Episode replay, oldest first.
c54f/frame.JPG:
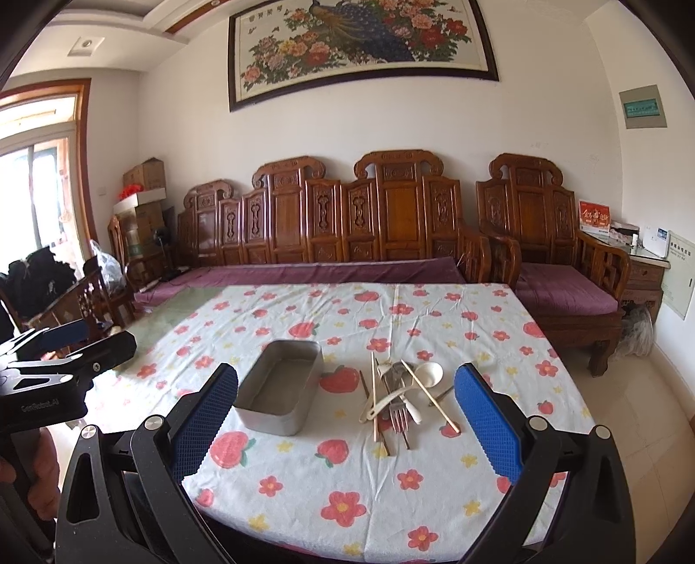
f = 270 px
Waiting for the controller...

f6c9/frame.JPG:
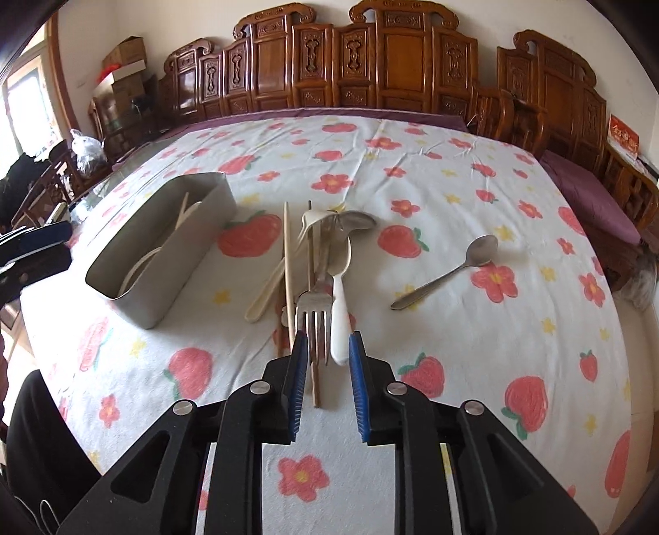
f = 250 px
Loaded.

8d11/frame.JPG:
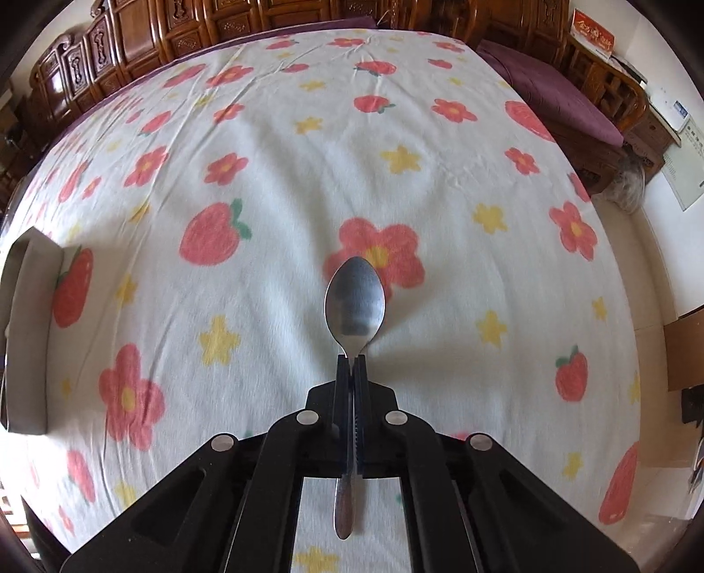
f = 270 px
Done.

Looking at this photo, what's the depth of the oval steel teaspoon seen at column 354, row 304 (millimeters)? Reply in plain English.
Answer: The image puts the oval steel teaspoon seen at column 354, row 304 at a depth of 135 millimeters.
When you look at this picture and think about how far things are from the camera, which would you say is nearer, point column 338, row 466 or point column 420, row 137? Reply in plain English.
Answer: Of the two, point column 338, row 466 and point column 420, row 137, the one nearest the camera is point column 338, row 466.
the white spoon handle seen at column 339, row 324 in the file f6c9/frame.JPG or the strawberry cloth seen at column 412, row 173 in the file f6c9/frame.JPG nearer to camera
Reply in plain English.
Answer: Between the white spoon handle seen at column 339, row 324 in the file f6c9/frame.JPG and the strawberry cloth seen at column 412, row 173 in the file f6c9/frame.JPG, the one closer to the camera is the white spoon handle.
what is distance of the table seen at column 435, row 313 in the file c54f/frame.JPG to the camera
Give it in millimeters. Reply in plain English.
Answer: Relative to the camera, the table seen at column 435, row 313 in the file c54f/frame.JPG sits at a depth of 712 millimeters.
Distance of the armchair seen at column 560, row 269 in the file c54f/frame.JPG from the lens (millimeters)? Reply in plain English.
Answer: The armchair seen at column 560, row 269 in the file c54f/frame.JPG sits 1129 millimeters from the camera.
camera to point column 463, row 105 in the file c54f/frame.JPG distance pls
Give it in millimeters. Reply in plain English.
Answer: The depth of point column 463, row 105 in the file c54f/frame.JPG is 1184 millimeters.
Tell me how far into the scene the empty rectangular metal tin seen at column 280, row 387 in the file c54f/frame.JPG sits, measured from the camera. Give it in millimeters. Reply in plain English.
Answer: Looking through the camera, the empty rectangular metal tin seen at column 280, row 387 in the file c54f/frame.JPG is about 500 millimeters away.
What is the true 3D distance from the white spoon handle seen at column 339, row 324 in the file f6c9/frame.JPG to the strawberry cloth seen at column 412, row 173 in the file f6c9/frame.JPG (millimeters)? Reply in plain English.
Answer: The straight-line distance between the white spoon handle seen at column 339, row 324 in the file f6c9/frame.JPG and the strawberry cloth seen at column 412, row 173 in the file f6c9/frame.JPG is 290 millimeters.
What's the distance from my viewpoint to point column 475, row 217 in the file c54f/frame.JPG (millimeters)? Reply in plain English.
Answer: Point column 475, row 217 in the file c54f/frame.JPG sits 1427 millimeters from the camera.
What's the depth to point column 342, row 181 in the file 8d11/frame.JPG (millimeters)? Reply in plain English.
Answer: The z-distance from the camera to point column 342, row 181 in the file 8d11/frame.JPG is 168 millimeters.
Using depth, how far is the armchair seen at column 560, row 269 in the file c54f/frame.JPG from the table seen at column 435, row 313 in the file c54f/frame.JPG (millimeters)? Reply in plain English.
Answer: The table seen at column 435, row 313 in the file c54f/frame.JPG lies at a distance from the armchair seen at column 560, row 269 in the file c54f/frame.JPG of about 1050 millimeters.
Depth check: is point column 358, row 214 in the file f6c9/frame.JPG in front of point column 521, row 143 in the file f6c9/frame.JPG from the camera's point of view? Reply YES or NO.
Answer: YES
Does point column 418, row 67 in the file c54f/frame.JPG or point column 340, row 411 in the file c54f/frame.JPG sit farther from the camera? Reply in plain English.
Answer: Depth comparison of point column 418, row 67 in the file c54f/frame.JPG and point column 340, row 411 in the file c54f/frame.JPG: the farther is point column 418, row 67 in the file c54f/frame.JPG.
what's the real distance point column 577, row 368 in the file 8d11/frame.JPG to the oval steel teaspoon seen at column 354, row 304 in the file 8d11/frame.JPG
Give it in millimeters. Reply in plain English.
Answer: In the real scene, point column 577, row 368 in the file 8d11/frame.JPG and the oval steel teaspoon seen at column 354, row 304 in the file 8d11/frame.JPG are separated by 152 millimeters, point to point.
